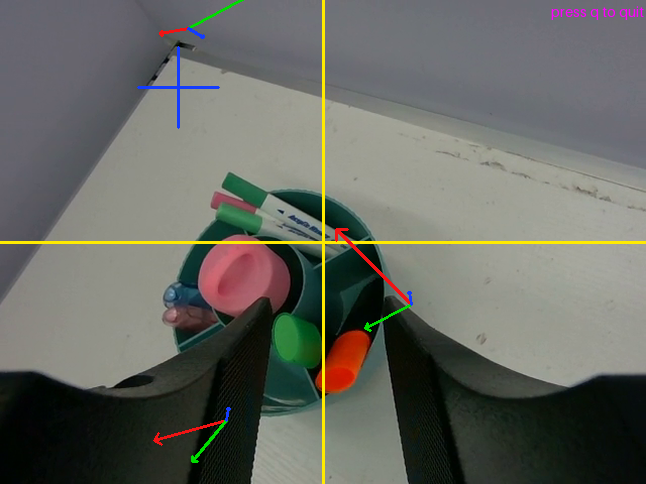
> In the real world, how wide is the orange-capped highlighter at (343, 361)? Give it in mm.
20 mm, roughly.
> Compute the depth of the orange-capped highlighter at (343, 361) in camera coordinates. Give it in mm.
Maybe 217 mm.
